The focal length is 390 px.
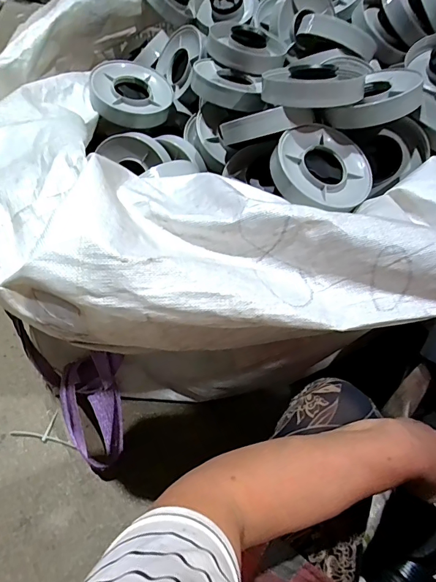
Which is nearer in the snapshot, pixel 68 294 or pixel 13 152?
pixel 68 294

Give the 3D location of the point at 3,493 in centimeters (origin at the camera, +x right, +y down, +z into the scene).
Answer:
(-42.8, 40.4, 78.1)

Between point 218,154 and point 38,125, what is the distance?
11.83 inches

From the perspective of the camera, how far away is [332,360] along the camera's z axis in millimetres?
819

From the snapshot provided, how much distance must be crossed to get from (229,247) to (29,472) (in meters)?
0.679

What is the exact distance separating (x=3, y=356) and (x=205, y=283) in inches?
30.63

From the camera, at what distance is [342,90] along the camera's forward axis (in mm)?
613

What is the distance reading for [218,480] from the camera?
1.014ft

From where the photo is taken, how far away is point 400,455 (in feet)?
1.165

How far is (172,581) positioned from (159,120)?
759 millimetres

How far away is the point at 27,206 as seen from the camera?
1.482 ft

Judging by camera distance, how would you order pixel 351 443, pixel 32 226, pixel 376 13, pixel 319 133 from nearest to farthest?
pixel 351 443 < pixel 32 226 < pixel 319 133 < pixel 376 13

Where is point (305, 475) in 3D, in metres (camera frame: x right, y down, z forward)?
(0.075, 0.157, 0.333)

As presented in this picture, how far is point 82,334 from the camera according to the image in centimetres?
45.1

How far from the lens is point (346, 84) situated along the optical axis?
2.001 ft

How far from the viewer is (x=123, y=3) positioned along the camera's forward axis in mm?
889

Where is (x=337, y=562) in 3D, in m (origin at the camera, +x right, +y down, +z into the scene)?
(0.120, 0.275, 0.396)

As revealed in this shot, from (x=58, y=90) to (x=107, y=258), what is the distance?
1.751 feet

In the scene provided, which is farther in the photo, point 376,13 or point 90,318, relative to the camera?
point 376,13

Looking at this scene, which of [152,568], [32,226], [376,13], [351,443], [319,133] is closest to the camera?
[152,568]

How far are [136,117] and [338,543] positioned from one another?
741 millimetres

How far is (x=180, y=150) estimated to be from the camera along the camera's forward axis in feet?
2.330
